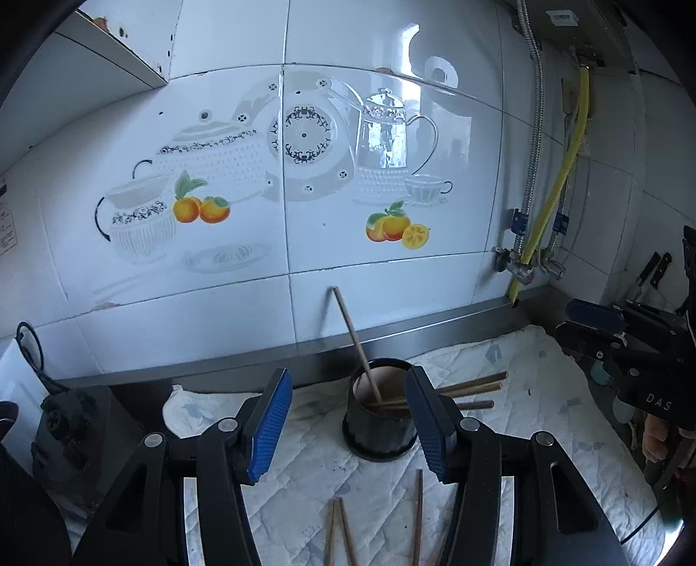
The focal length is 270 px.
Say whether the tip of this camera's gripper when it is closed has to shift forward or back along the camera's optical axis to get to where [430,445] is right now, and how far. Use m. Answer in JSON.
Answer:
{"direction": "back", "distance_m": 0.049}

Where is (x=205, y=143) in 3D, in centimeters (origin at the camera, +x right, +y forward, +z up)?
(-14.5, 20.8, 16.2)

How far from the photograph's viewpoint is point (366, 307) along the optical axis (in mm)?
393

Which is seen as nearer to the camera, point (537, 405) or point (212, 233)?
point (212, 233)

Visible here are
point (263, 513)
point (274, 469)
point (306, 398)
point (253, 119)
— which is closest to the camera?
point (253, 119)

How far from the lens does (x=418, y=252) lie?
37.5 cm

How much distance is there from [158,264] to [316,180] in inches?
8.19

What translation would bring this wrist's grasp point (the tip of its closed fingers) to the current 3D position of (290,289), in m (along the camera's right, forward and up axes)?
(-0.073, 0.203, 0.051)

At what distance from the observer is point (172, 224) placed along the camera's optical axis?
23.7 centimetres

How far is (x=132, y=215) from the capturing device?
210 mm

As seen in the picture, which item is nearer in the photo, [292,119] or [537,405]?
[292,119]

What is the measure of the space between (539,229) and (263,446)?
0.551 meters

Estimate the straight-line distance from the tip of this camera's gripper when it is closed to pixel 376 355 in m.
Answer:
0.287

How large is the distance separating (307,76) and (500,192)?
345 millimetres

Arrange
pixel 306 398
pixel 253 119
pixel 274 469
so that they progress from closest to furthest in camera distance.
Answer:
pixel 253 119 → pixel 274 469 → pixel 306 398

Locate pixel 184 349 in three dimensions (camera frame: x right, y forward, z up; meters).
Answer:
(-0.227, 0.317, -0.066)

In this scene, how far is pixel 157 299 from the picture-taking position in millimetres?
270

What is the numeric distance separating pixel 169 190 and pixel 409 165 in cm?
28.2

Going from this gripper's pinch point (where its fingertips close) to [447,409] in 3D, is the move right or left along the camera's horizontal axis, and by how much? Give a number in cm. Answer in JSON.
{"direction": "right", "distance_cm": 3.6}

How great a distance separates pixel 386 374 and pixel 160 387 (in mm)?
325

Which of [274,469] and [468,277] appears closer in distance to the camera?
[274,469]

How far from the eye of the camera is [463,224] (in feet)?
1.235

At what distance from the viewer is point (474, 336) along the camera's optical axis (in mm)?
486

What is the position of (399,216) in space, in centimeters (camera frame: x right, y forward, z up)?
(6.7, 33.3, 11.2)

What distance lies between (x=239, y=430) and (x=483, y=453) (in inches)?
3.06

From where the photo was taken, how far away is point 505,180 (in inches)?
14.15

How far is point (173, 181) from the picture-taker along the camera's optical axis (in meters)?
0.215
